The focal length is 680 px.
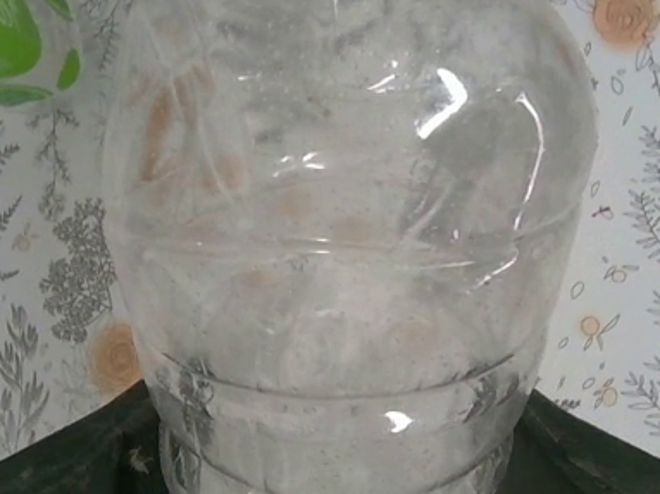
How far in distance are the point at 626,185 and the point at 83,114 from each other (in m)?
0.289

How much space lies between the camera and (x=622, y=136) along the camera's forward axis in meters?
0.317

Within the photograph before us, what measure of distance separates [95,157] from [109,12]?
81 mm

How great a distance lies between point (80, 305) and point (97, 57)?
0.140 metres

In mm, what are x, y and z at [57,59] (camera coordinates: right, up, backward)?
(-136, 94, -342)

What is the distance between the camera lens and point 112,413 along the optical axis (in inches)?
4.19

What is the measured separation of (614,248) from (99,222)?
0.270 metres

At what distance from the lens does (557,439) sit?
0.307ft

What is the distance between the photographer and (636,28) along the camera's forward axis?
319mm

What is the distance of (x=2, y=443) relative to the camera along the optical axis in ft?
1.261

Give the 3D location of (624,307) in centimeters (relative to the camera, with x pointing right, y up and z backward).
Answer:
(13.7, -2.8, -31.2)

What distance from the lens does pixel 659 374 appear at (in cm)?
30.6

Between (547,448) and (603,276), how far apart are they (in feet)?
0.803

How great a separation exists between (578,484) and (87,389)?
1.125ft

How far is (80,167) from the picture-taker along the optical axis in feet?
1.257

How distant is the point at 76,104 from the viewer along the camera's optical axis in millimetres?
386

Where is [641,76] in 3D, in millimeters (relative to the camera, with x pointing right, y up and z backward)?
(145, 79, -317)

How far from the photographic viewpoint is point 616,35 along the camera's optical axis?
32.1 centimetres
